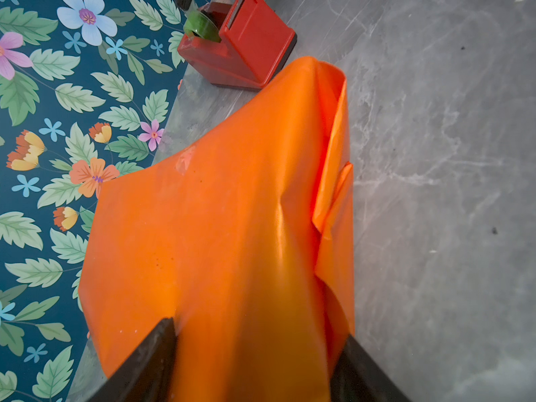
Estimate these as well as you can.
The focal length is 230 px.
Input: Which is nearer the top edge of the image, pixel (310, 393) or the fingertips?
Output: The fingertips
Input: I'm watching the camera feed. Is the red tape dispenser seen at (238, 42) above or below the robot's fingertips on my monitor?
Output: Above
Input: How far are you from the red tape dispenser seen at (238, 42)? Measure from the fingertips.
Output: Roughly 22.0 cm
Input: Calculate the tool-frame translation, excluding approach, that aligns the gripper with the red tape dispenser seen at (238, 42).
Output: Left: 0.9 cm, up: 11.9 cm
